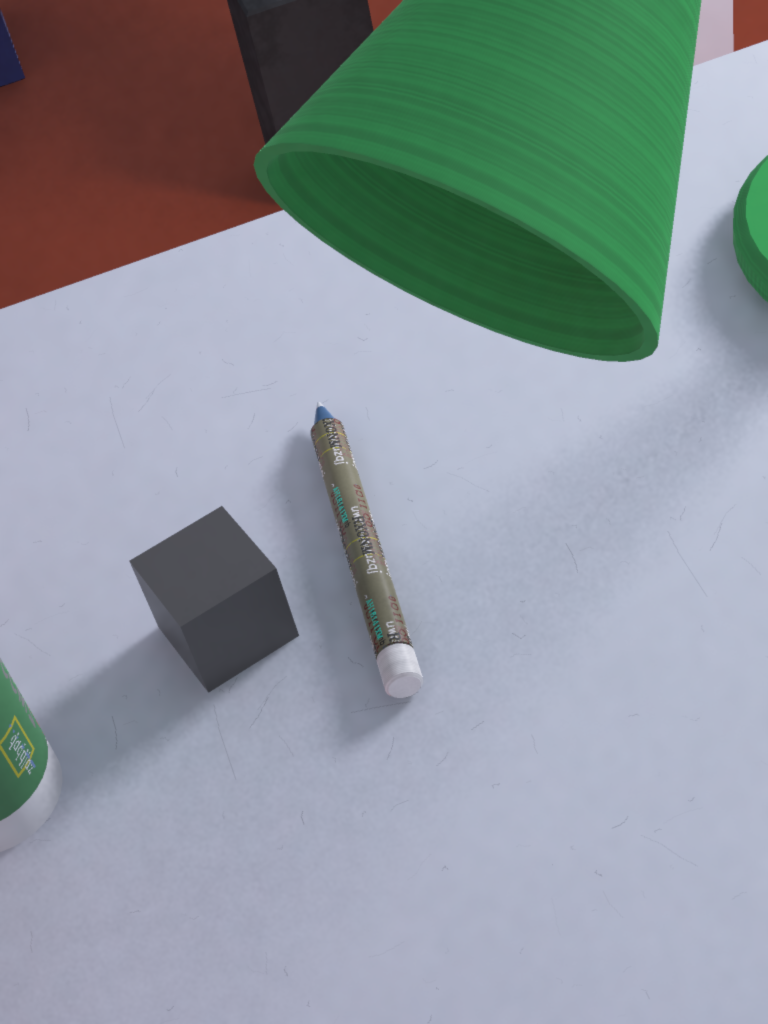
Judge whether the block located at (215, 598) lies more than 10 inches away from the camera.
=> yes
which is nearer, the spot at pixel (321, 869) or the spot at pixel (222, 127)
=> spot at pixel (321, 869)
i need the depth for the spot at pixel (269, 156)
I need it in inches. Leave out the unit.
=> 13.1
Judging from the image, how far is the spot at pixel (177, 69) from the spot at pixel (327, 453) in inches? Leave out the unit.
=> 82.7
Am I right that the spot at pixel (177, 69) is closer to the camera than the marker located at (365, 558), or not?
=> no
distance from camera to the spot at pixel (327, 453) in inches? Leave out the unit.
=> 23.3
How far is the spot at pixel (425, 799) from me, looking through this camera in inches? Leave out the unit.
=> 19.8
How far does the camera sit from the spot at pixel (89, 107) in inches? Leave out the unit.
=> 99.5
